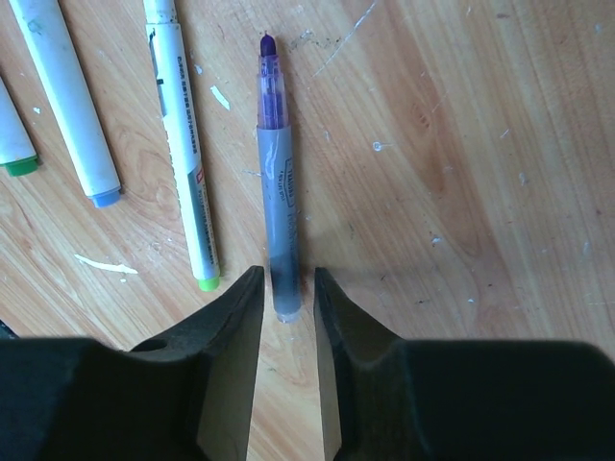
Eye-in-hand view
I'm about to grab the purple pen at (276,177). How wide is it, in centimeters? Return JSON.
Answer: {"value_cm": 1.1}
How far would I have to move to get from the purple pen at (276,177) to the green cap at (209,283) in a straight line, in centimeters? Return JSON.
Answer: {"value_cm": 6.0}
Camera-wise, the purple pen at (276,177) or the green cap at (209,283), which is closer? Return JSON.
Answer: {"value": "purple pen"}
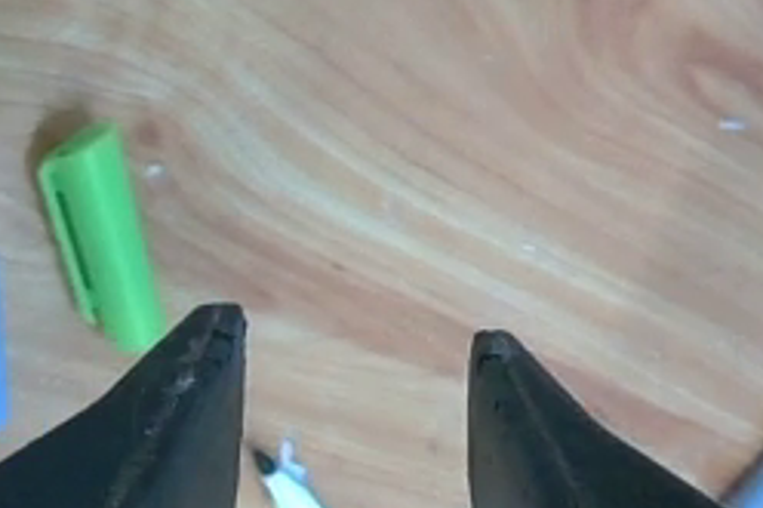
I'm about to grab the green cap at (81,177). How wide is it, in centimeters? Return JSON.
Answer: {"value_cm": 1.5}
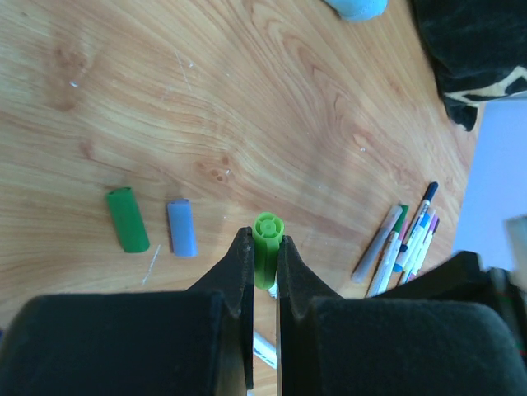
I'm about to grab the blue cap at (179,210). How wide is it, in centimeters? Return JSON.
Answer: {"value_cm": 1.2}
